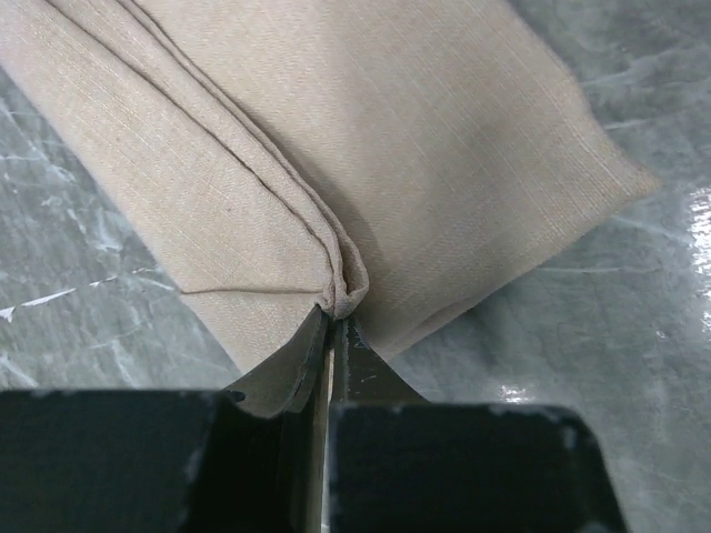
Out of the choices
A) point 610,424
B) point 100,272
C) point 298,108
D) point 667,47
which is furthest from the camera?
point 100,272

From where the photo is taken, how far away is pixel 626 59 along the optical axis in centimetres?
12.2

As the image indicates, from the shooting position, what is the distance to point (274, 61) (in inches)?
6.47

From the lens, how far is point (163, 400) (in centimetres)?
3.4

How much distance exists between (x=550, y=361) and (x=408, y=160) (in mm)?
84

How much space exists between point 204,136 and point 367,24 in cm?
7.6

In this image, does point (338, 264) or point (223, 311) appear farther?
point (223, 311)

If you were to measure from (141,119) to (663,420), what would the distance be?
8.82 inches

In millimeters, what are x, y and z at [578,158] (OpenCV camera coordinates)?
(66, -33, 128)

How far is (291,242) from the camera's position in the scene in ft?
0.543

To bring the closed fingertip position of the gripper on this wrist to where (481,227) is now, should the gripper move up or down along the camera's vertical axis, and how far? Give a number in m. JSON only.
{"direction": "up", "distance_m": 0.032}

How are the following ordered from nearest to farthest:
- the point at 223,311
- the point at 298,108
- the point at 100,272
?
1. the point at 298,108
2. the point at 223,311
3. the point at 100,272

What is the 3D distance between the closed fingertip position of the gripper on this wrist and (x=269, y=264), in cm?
4.1

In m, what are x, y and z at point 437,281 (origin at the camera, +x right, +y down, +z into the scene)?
(0.029, 0.004, 0.151)

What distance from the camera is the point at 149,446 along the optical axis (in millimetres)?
31

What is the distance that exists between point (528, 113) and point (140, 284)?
0.658ft

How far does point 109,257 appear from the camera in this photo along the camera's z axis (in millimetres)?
237

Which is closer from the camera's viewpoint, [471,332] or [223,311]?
[471,332]

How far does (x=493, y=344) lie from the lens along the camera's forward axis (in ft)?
0.503

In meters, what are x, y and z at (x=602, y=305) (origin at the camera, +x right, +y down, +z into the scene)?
(0.078, 0.012, 0.136)

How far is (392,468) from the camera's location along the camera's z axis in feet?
0.100

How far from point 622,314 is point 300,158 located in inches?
4.82

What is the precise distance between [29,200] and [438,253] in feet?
0.829

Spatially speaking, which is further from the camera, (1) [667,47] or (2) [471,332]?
(2) [471,332]

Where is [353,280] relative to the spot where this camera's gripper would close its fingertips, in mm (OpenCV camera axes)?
(6, -14, 8)

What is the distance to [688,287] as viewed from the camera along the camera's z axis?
0.125 m

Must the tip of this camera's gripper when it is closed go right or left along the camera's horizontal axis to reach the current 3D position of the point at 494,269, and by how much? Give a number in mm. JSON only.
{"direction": "right", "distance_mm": 53}
